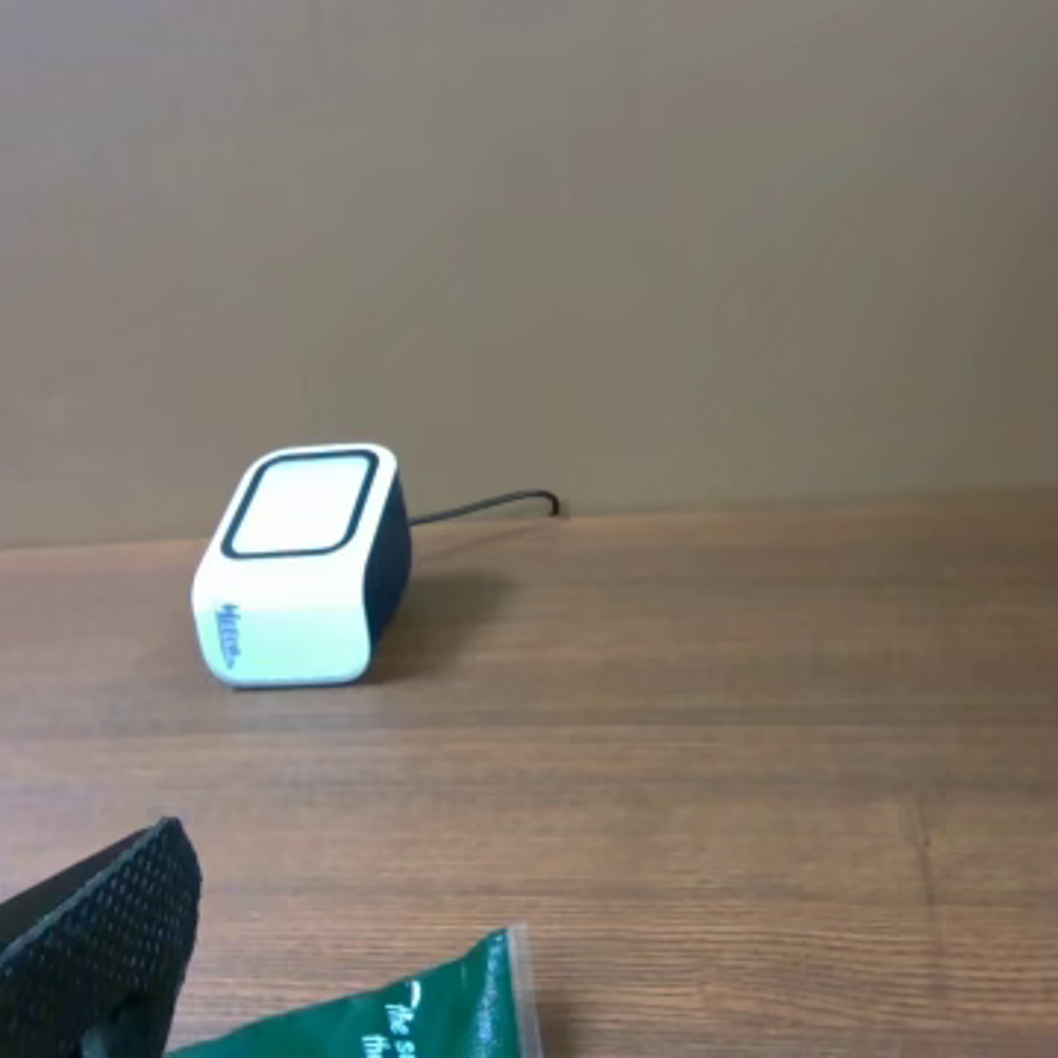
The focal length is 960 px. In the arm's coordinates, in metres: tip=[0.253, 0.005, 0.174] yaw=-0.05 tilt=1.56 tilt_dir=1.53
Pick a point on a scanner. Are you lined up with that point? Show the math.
Scanner: pixel (304, 568)
Where the gripper would land if lowered straight down: below the image
Error right in the image ≈ -0.187 m
Error up in the image ≈ 0.341 m
Image right, in the arm's axes = (cos(yaw), sin(yaw)) = (cos(-0.05), sin(-0.05)) = (0.999, -0.050)
Image up, in the arm's axes = (-sin(yaw), cos(yaw)) = (0.050, 0.999)
Move = error right * image right + error up * image up = -0.187 * (0.999, -0.050) + 0.341 * (0.050, 0.999) = (-0.170, 0.350) m
Target = tip + move = (0.253, 0.005) + (-0.170, 0.350) = (0.083, 0.355) m
Distance to move = sqrt((-0.170)^2 + 0.350^2) = 0.389 m
Lined up (within 0.02 m)? 0.389 >= 0.02, so no
